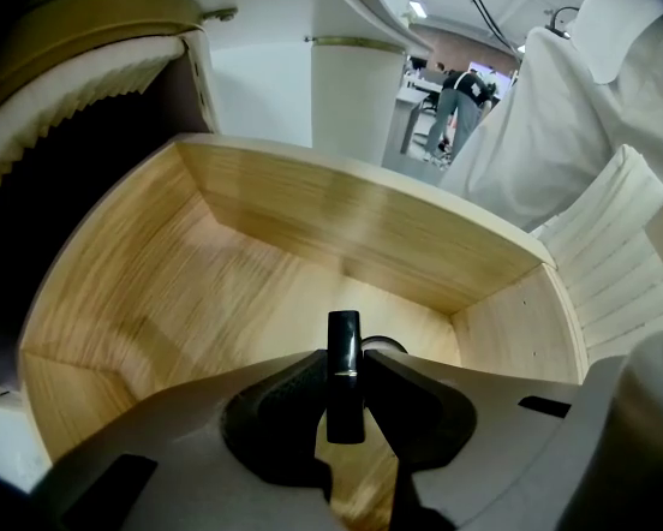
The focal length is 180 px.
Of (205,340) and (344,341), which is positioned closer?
(344,341)

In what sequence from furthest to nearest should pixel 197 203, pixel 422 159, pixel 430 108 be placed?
pixel 430 108 > pixel 422 159 > pixel 197 203

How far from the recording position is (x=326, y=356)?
9.7 centimetres

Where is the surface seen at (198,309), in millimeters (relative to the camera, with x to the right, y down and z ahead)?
(-121, 40, 144)

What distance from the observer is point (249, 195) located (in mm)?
127

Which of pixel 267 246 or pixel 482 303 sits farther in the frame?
pixel 267 246

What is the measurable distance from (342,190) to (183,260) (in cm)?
17.6

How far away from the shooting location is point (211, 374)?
12.2cm

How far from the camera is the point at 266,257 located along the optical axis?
0.17 m

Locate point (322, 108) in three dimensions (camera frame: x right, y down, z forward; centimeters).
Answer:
(-3.4, -47.3, 44.7)

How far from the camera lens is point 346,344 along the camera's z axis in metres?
0.10

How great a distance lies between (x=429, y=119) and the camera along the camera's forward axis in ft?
7.17

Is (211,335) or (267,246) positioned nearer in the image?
(211,335)

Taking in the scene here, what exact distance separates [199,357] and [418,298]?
19.4 cm

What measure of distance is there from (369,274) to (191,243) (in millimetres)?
182

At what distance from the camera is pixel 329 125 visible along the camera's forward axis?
48.1cm

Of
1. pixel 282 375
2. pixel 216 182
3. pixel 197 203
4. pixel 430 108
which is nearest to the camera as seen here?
pixel 282 375

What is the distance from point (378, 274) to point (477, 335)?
95 mm

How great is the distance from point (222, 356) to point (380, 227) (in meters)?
0.15

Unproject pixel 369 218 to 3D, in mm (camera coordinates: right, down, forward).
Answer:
(21, -27, 100)

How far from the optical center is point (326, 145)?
547 mm

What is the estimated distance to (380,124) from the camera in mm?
475

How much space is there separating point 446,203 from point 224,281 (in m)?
0.18
